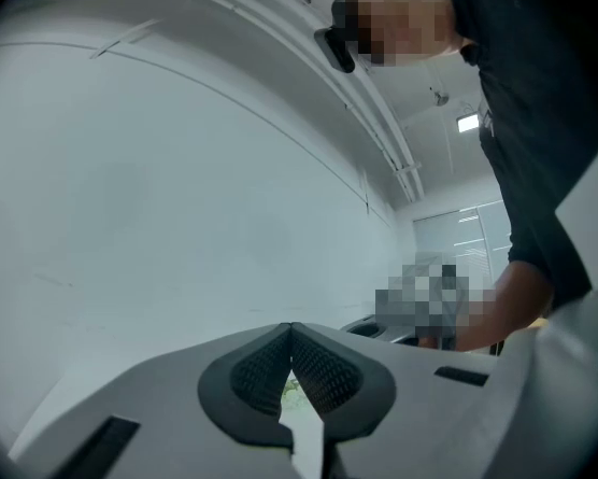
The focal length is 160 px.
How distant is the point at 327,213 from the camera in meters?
1.09

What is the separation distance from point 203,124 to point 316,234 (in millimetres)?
817

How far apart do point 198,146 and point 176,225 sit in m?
0.35

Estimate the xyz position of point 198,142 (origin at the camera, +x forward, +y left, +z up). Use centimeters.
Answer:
(56.1, 41.7, 41.5)

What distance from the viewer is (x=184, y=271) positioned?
459 millimetres

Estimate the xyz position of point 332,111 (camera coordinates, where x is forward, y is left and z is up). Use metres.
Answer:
(1.709, -0.428, 1.580)

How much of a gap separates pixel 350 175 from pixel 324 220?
76.2 centimetres

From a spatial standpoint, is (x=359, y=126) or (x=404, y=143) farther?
(x=359, y=126)

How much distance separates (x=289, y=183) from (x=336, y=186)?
1.658 ft

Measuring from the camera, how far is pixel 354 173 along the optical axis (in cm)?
161.6

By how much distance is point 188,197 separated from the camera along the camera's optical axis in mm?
511

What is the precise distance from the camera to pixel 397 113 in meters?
1.67

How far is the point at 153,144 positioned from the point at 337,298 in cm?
120.2

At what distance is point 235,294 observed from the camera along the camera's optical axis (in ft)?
1.84

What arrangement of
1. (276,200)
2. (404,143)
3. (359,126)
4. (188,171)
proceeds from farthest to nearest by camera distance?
(359,126) → (404,143) → (276,200) → (188,171)

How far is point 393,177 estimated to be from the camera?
264.0 centimetres

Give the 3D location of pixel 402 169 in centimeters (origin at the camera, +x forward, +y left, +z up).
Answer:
(175.4, -128.2, 87.1)

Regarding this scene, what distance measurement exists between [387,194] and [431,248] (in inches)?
42.64

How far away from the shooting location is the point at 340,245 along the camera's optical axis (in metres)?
1.12

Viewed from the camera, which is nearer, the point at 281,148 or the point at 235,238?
the point at 235,238

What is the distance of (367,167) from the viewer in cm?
199.7

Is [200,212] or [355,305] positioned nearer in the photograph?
[200,212]

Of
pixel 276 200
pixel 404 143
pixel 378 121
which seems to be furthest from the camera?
pixel 404 143
